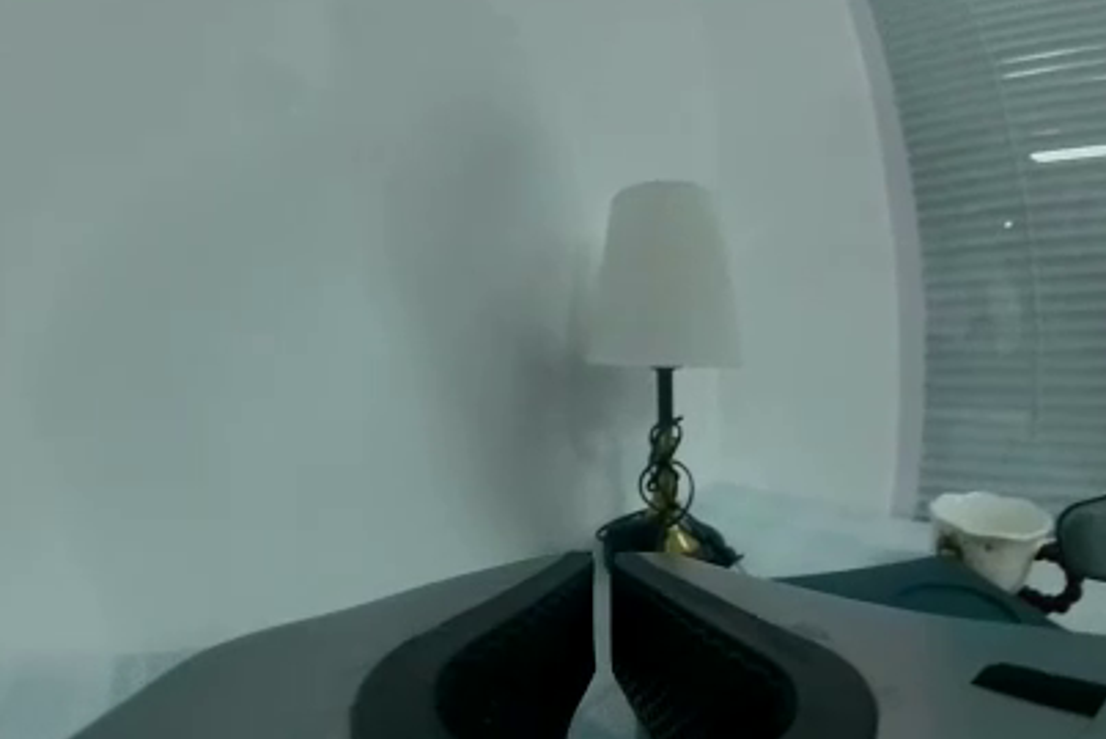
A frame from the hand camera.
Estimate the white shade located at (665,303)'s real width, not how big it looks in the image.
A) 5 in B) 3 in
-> A
